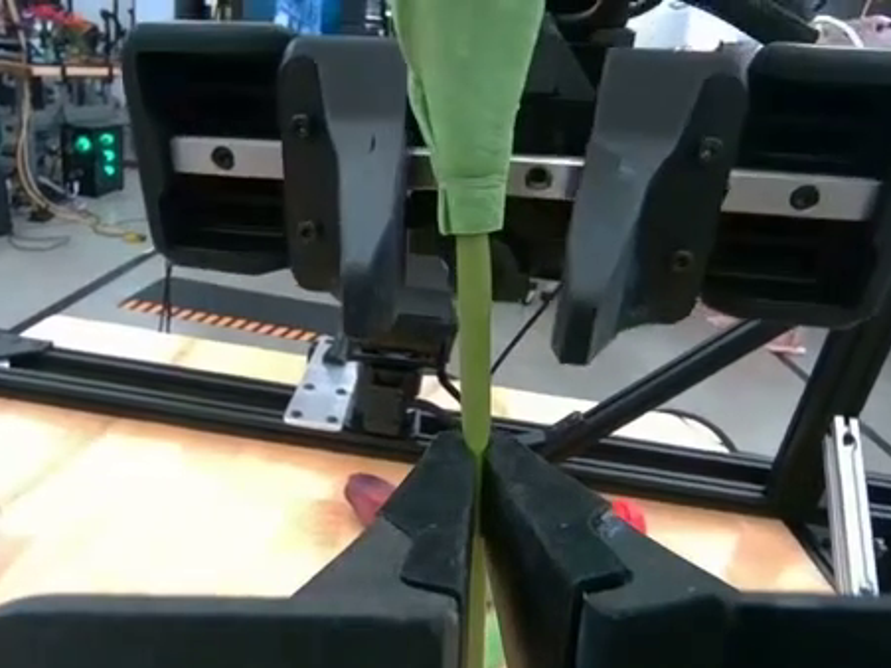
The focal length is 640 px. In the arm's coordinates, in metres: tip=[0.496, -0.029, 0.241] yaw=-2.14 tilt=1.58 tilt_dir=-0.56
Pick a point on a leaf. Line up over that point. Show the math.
Leaf: pixel (465, 89)
Going straight down, the gripper lands at: (471, 473)
Offset right in the picture ≈ -0.012 m
Offset up in the picture ≈ 0.000 m
Picture right, in the arm's axes = (cos(yaw), sin(yaw)) = (cos(-2.14), sin(-2.14)) = (-0.539, -0.842)
Picture up, in the arm's axes = (-sin(yaw), cos(yaw)) = (0.842, -0.539)
Move = offset right × picture right + offset up × picture up = -0.012 × (-0.539, -0.842) + 0.000 × (0.842, -0.539) = (0.006, 0.010) m
New position = tip + move = (0.496, -0.029) + (0.006, 0.010) = (0.502, -0.019) m
Distance to move = √(0.006² + 0.010²) = 0.012 m
Lined up before the move (within 0.02 m)? 0.012 < 0.02, so yes
